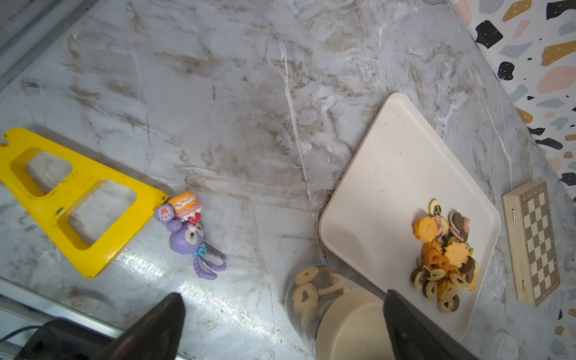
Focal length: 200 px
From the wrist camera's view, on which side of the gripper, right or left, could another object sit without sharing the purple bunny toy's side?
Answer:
right
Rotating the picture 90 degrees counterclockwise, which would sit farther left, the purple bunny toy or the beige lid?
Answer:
the purple bunny toy
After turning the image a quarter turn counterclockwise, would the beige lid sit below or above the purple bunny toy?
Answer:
above
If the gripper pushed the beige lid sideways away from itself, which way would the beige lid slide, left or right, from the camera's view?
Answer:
right
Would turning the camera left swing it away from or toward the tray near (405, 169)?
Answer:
away from
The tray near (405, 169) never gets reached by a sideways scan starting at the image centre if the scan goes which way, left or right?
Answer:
left
